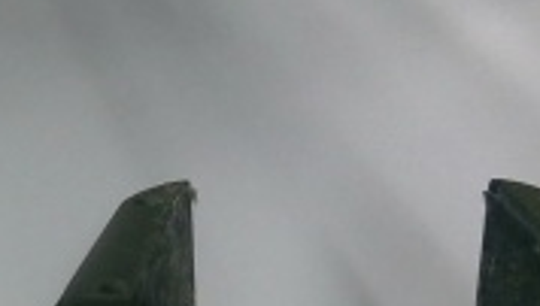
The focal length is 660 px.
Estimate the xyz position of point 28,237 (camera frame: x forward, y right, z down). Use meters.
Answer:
(0.198, -0.072, 0.026)

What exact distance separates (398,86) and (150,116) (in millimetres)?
79

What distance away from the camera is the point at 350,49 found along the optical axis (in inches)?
8.22

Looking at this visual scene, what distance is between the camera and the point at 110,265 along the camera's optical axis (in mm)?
79

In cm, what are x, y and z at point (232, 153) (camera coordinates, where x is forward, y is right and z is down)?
(19.8, -1.1, 0.0)

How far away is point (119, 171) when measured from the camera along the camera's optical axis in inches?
8.04

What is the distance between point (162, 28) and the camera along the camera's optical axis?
0.236 meters

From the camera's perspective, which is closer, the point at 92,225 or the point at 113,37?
the point at 92,225

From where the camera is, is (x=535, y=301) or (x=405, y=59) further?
(x=405, y=59)

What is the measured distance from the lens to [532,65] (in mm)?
189

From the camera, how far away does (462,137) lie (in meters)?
0.181

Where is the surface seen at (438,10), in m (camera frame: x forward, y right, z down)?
(0.209, 0.053, -0.044)

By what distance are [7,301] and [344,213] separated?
0.099 metres

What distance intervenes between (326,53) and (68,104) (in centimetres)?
8.8

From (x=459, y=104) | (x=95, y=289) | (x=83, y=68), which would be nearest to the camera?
(x=95, y=289)

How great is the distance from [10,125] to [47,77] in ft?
0.072

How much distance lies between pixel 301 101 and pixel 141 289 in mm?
134

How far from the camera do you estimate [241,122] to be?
0.203m

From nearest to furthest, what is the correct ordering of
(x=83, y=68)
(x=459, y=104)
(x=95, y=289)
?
1. (x=95, y=289)
2. (x=459, y=104)
3. (x=83, y=68)

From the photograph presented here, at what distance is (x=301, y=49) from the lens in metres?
0.214

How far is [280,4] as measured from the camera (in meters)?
0.228

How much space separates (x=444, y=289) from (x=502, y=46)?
3.11 inches
